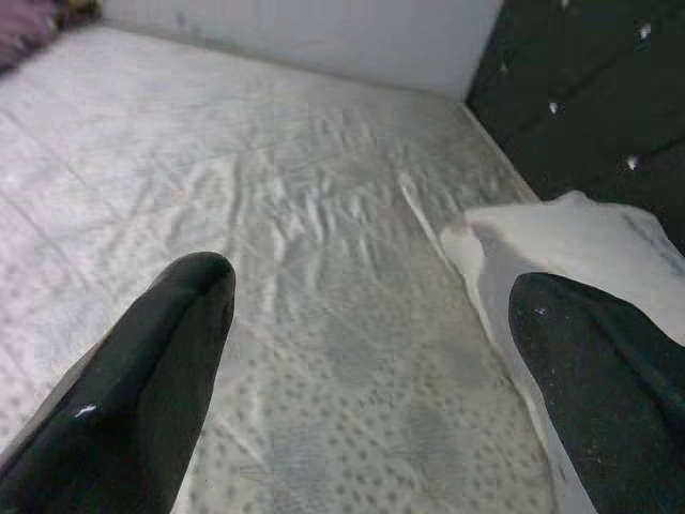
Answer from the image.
Q1. how far is it the point at (441,403) to the point at (132,391)
Give it in centimetres. Roughly is fine.
A1. 48

Q2. how far is it the point at (329,147) to the point at (526,474)
Give it in centimetres. Roughly is fine.
A2. 68

Q3. how far is it the point at (351,371) to the point at (468,376)
Give it in centimetres. Roughly is fine.
A3. 15

